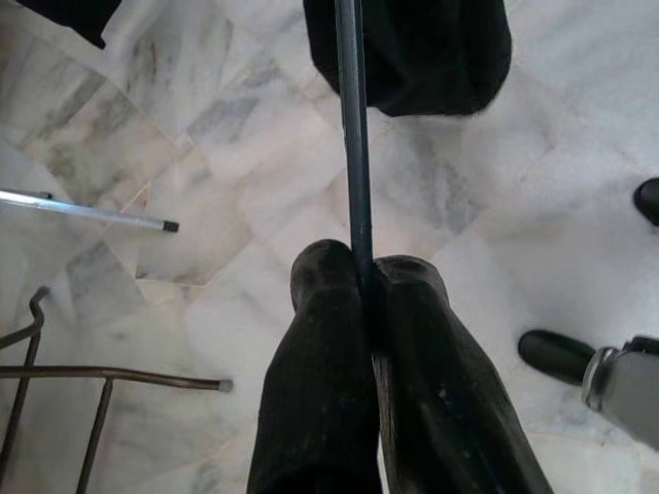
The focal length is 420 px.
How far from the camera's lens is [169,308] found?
93.0cm

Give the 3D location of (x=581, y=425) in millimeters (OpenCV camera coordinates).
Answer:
(377, 270, 644)

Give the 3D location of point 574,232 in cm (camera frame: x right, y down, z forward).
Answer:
(38.5, -2.8, 67.5)

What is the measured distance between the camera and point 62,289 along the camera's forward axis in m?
1.044

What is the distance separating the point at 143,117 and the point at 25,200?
336mm

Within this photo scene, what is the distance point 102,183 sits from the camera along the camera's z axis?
3.382ft

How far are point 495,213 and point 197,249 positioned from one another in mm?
614

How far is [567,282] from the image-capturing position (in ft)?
2.200

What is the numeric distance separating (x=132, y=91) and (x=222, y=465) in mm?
895

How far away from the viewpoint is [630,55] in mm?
679

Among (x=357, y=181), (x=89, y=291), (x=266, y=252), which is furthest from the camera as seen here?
(x=89, y=291)

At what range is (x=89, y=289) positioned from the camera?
1013 millimetres

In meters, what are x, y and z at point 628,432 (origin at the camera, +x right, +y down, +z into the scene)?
(0.228, 0.142, 0.328)

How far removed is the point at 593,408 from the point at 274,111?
76.3 centimetres

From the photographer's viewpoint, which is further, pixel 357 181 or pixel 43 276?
pixel 43 276

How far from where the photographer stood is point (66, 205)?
2.709 ft

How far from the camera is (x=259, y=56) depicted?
91.5cm

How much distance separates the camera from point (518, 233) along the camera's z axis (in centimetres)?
70.3

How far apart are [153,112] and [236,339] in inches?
22.67

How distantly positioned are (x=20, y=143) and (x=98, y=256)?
0.455 metres

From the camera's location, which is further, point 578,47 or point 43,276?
point 43,276

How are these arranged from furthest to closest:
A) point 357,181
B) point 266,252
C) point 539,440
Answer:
1. point 266,252
2. point 539,440
3. point 357,181

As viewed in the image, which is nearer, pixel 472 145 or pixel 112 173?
pixel 472 145
